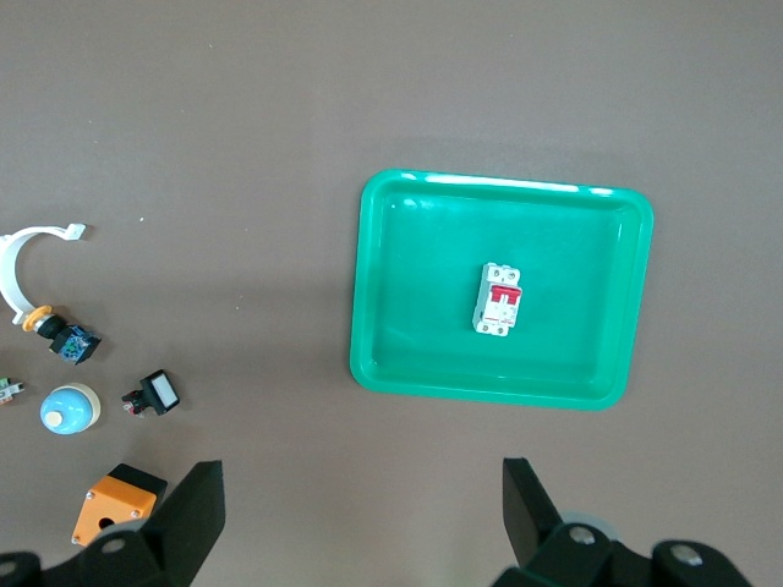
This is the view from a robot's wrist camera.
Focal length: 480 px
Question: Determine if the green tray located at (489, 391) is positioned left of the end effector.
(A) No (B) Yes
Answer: A

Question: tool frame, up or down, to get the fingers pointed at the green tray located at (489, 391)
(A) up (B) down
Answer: B

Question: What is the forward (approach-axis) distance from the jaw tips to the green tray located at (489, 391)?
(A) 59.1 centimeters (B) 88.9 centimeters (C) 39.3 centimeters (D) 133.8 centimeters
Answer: C

